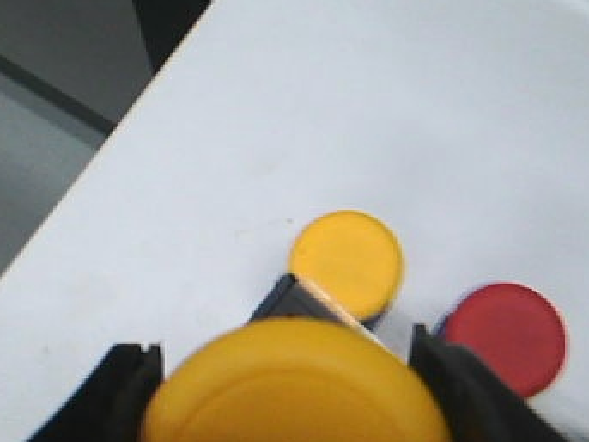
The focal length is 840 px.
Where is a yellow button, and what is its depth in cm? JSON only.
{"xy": [347, 253], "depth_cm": 27.4}
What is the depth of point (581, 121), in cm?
37.2
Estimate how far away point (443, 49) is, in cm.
38.6
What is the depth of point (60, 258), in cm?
35.2
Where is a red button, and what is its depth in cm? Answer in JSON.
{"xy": [505, 322], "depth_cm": 26.7}
